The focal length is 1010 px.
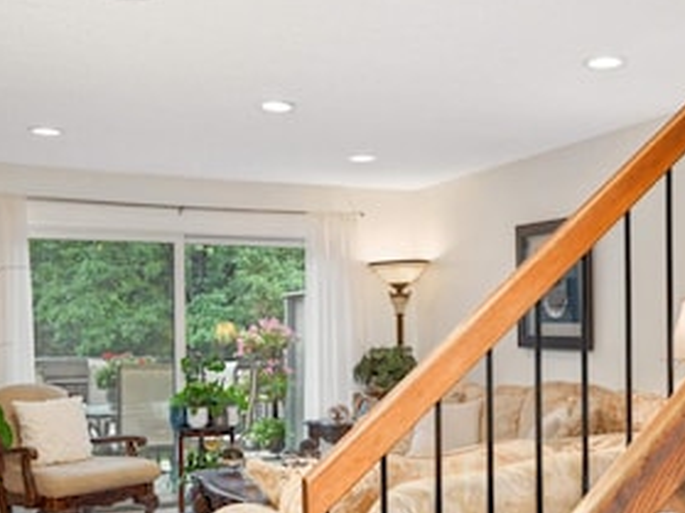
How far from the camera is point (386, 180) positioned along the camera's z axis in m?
6.92

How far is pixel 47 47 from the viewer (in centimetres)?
387

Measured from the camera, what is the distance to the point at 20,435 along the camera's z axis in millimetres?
5722

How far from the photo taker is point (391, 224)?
24.2 ft

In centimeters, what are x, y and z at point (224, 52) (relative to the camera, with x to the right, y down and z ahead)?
(-42, -75, 387)

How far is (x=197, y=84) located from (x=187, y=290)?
2.83 m

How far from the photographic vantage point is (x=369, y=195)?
289 inches

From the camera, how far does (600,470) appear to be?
2657mm

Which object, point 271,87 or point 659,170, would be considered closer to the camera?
point 659,170

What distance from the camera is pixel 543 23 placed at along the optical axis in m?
3.45

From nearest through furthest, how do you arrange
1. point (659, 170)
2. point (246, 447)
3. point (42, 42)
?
point (659, 170) → point (42, 42) → point (246, 447)

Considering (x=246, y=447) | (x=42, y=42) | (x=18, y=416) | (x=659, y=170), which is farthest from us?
(x=246, y=447)

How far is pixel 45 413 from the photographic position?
228 inches

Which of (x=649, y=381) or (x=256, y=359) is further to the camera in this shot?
(x=256, y=359)

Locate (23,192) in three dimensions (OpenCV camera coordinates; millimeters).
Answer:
(-1936, -377, 6513)

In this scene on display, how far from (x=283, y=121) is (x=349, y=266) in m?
2.29

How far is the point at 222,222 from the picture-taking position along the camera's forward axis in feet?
23.0

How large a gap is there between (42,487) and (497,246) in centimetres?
295

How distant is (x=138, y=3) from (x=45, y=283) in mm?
3717

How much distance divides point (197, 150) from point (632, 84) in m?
2.62

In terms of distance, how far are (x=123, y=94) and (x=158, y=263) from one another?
2.51 metres

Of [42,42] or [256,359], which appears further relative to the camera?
[256,359]

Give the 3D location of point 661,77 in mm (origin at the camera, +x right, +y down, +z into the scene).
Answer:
(1316, -739, 4106)
